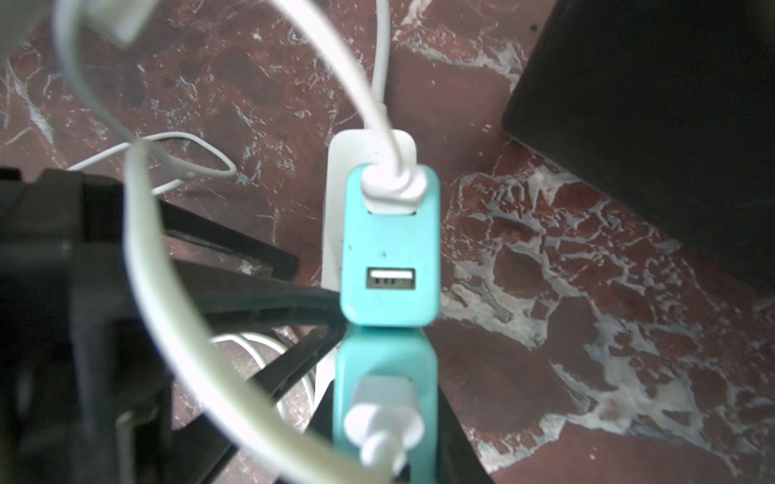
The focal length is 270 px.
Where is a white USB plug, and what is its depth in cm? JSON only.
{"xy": [383, 419], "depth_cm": 5.4}
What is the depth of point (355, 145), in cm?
12.4
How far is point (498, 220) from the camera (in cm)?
13.7
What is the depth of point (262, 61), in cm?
16.6
